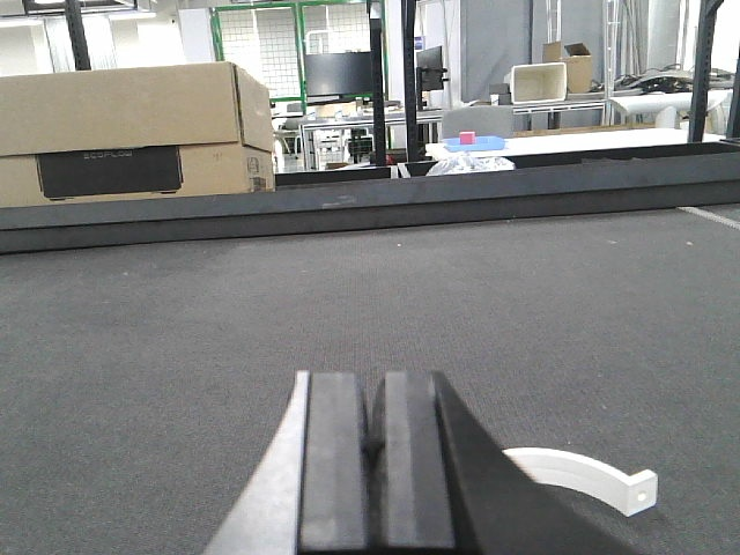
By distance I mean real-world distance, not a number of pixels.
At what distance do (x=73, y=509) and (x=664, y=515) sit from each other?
34.6cm

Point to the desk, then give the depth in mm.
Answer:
(520,301), 618 mm

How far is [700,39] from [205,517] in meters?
2.004

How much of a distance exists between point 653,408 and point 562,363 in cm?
8.5

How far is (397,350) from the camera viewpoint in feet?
1.738

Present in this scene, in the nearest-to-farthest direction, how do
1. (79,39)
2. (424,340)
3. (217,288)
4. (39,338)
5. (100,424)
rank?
(100,424)
(424,340)
(39,338)
(217,288)
(79,39)

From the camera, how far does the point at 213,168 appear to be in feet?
3.209

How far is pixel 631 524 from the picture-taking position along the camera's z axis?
31.2cm

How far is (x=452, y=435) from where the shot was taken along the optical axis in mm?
88

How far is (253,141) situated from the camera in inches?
40.66

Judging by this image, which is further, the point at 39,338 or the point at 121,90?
the point at 121,90

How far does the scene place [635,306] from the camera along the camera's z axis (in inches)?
22.79

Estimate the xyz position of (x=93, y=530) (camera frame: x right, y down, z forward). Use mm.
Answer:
(-161, 158, 337)

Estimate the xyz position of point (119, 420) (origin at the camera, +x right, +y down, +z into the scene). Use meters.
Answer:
(-0.196, 0.127, 0.453)

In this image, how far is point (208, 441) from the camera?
1.367ft

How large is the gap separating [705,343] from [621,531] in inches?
9.80

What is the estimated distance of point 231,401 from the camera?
46.8 cm

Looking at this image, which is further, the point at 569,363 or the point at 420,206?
the point at 420,206
